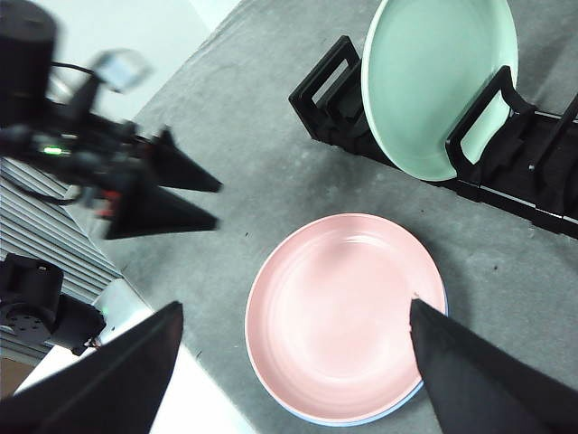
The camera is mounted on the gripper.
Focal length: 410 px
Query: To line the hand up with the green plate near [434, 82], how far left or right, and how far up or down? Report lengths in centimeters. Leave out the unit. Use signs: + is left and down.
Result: [-13.6, -4.8]
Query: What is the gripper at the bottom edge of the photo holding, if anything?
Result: The gripper does not appear to be holding anything.
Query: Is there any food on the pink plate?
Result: No, it is empty.
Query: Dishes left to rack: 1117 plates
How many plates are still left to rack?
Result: There are 1117 plates left to rack.
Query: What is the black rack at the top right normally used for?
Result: It is normally used to hold dishes upright.
